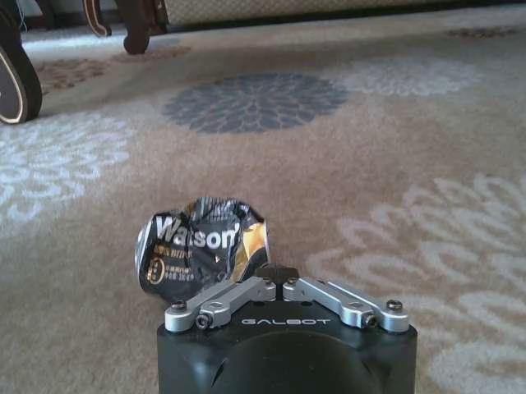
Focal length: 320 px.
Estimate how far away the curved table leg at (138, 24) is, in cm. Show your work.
Physical size ≈ 8.0 cm
Edge pixels: (125, 27), (147, 23)
Size in pixels = √((147 − 125)² + (27 − 23)²) = 22 px
Depth = focal length × physical size / size in pixels = 320 × 8.0 / 22 = 116.4 cm
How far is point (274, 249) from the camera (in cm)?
29.3
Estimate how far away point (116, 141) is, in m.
0.529
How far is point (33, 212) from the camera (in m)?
0.375
